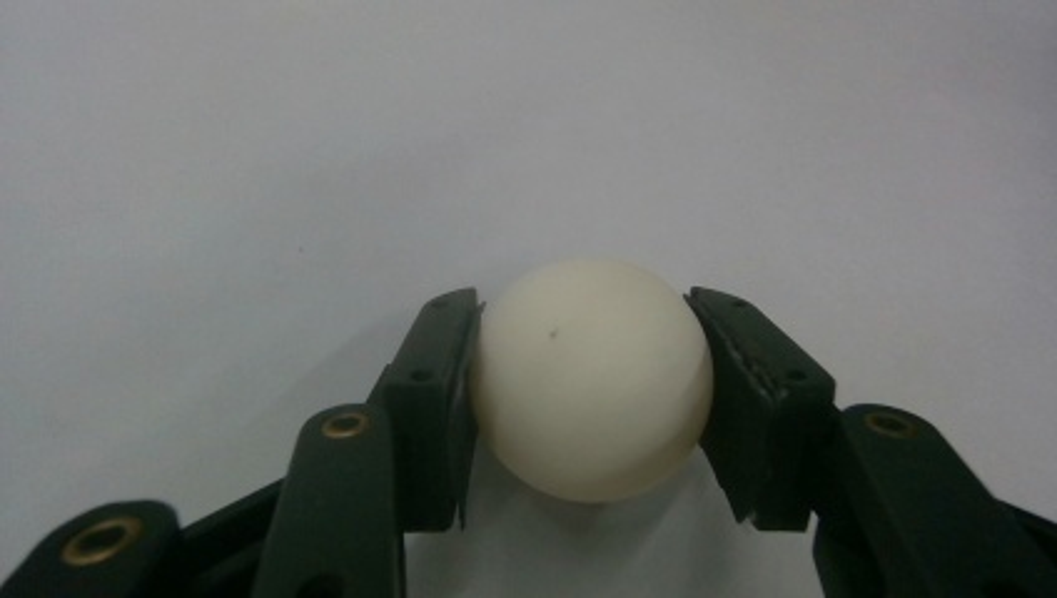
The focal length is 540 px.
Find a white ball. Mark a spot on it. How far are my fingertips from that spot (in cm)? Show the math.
Where the fingertips would meet: pixel (574, 335), depth ~ 11.4 cm
White ball: pixel (592, 362), depth ~ 6.4 cm
Ahead = object depth - fingertip depth = 6.4 - 11.4 = -5.0 cm
Right of the fingertips ~ -0.2 cm
Down from the fingertips ~ 0.0 cm
Total distance = sqrt(ahead**2 + right**2 + down**2) = sqrt((-5.0)**2 + (-0.2)**2 + 0.0**2) = 5.0 cm
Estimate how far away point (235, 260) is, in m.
0.121
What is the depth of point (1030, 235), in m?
0.154
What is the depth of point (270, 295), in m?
0.117
